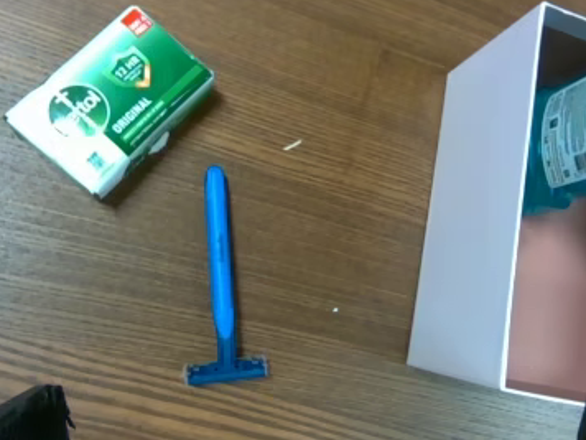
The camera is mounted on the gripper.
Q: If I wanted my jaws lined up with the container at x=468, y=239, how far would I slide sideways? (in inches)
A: Right by 2.9 inches
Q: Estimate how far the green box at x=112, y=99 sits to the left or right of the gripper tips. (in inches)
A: Left by 4.1 inches
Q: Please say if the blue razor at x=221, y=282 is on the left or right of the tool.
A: Left
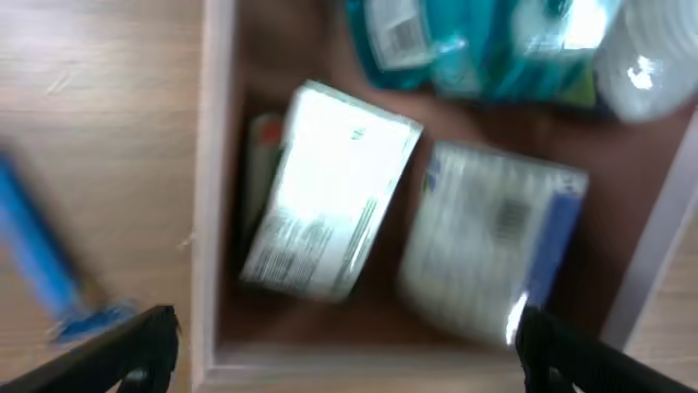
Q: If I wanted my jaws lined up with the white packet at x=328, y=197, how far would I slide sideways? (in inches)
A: Left by 0.3 inches
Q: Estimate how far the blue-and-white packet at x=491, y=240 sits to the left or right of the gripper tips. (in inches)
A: Right by 2.7 inches
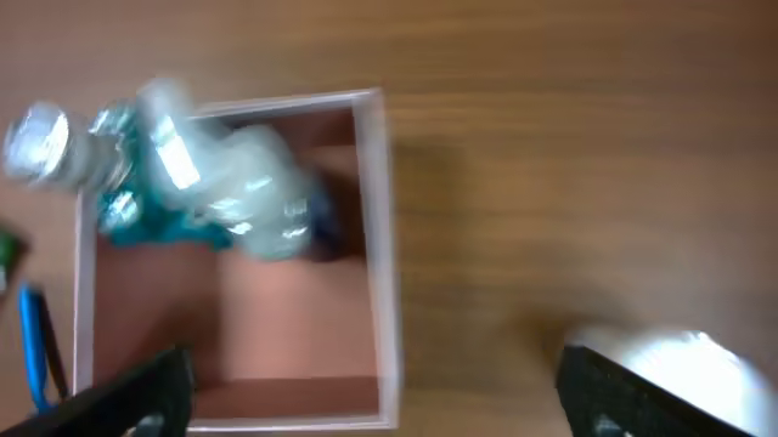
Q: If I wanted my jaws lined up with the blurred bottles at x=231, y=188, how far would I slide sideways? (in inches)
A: Left by 2.9 inches
